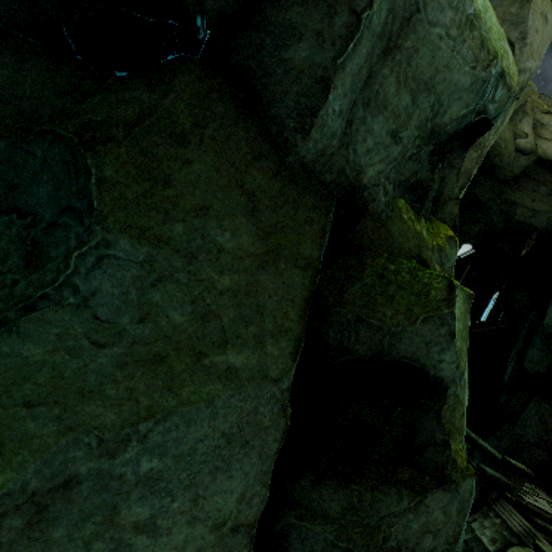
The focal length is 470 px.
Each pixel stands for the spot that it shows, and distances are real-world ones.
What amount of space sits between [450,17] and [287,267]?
3.47 metres

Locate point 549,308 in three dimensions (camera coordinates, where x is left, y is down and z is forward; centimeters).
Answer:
(-1311, 155, 2090)

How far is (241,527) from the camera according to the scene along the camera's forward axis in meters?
3.81

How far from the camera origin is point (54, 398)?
10.8ft

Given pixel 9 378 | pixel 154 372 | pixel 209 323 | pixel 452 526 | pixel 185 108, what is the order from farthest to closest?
pixel 452 526
pixel 185 108
pixel 209 323
pixel 154 372
pixel 9 378

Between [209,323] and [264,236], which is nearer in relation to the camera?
[209,323]

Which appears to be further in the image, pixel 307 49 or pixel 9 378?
pixel 307 49

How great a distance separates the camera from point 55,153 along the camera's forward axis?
12.4ft

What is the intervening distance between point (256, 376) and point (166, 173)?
5.64ft

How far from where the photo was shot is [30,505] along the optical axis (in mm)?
3143

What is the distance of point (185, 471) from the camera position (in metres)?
3.60

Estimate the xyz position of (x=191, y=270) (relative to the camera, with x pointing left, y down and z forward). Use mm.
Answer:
(622, -25, 3818)

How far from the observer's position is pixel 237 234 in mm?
4056

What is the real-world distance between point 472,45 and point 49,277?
5.10 metres

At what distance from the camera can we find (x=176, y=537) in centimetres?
357

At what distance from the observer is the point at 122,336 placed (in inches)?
139

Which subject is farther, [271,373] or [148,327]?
[271,373]

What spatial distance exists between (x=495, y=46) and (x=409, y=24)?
158 centimetres

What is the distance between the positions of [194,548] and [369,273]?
314 cm

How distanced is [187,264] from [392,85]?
312cm

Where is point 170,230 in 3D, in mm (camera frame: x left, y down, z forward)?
(759, -322, 3783)

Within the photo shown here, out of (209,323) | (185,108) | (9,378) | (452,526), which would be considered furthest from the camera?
(452,526)

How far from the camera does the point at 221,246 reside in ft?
13.0
